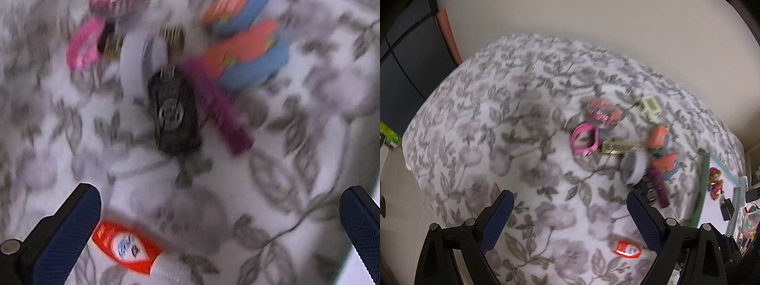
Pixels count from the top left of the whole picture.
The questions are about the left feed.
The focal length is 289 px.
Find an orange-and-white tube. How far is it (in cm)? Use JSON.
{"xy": [130, 249], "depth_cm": 17.0}
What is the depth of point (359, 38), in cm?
22.5
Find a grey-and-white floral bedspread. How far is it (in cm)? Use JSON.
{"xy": [25, 137], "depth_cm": 25.8}
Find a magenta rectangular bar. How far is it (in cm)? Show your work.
Pixel: (218, 105)
Endpoints: (186, 60), (247, 150)
Size in the image = √((247 - 186)² + (150 - 60)²) = 109 px
Physical size ≈ 8.1 cm
Depth = focal length × physical size / size in the image = 289 × 8.1 / 109 = 21.5 cm
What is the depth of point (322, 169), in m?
0.187
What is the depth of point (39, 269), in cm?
5.8
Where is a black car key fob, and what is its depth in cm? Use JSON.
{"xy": [174, 111], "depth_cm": 20.1}
